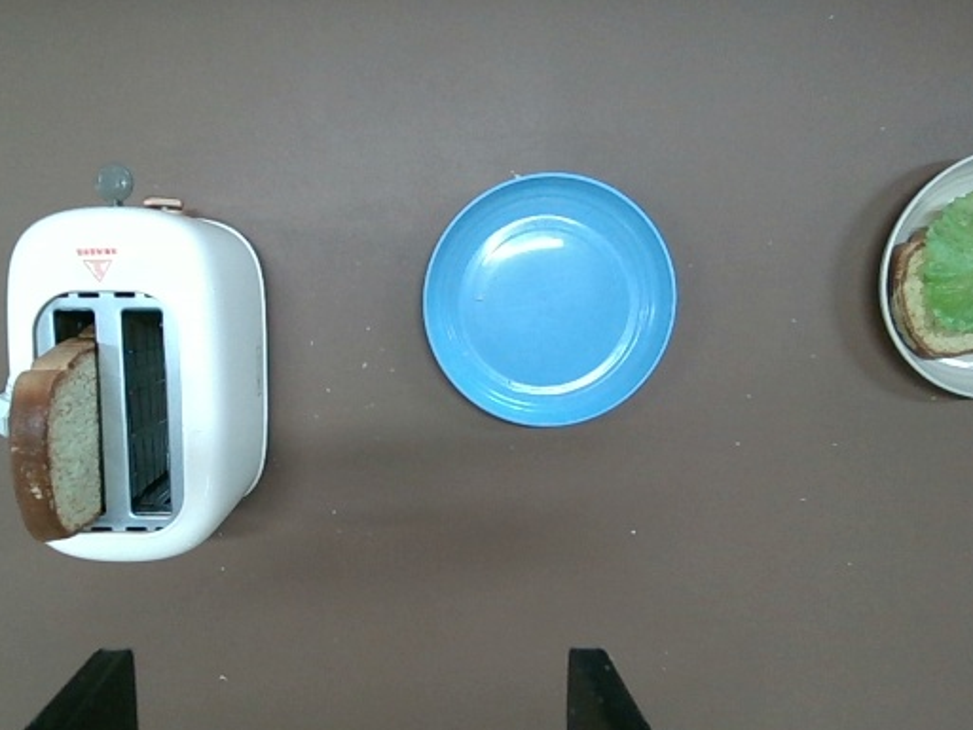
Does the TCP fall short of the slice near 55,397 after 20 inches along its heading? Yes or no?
no

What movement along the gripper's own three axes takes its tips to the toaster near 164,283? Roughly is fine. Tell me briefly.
Approximately 5 inches left, 4 inches up and 11 inches forward.

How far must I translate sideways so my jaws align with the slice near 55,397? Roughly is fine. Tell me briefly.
From here, 7 inches left.

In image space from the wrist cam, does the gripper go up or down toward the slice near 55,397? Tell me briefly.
Should be up.

